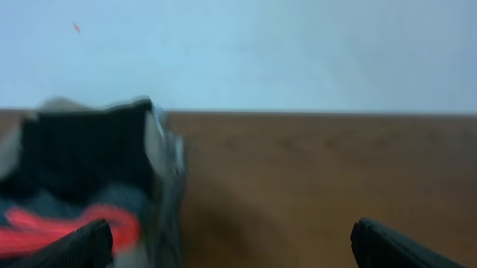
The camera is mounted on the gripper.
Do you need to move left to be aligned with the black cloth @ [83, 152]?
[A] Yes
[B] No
[A]
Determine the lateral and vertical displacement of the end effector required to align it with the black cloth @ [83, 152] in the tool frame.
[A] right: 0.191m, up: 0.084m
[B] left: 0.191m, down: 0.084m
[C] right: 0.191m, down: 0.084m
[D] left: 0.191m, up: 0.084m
[B]
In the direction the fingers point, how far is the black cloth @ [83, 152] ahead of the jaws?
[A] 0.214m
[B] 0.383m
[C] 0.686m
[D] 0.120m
[A]
